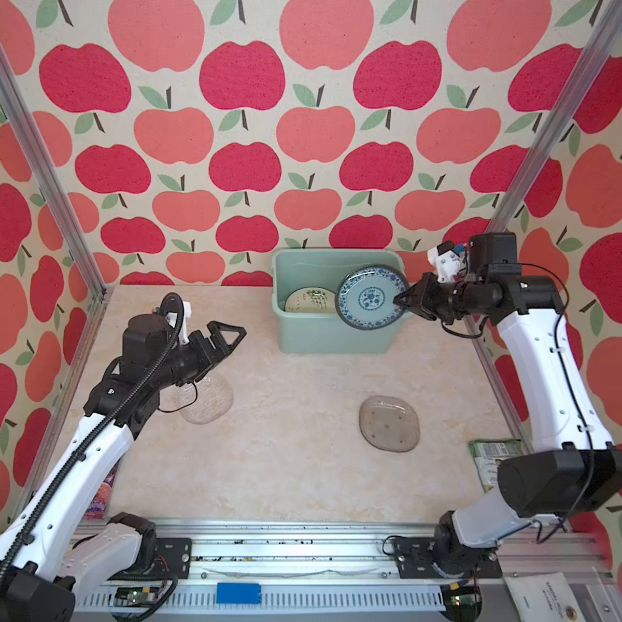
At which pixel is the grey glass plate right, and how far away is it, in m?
(387, 422), 0.941 m
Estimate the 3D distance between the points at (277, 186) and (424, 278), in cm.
51.1
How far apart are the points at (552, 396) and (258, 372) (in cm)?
68.8
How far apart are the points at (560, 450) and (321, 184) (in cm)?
79.7
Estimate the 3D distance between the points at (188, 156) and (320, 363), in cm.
63.9
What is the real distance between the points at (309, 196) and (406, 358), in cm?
52.7
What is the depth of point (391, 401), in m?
0.972
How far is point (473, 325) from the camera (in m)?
1.204
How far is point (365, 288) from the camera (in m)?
0.801
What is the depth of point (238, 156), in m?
0.955
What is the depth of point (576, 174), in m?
0.835
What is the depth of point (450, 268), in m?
0.695
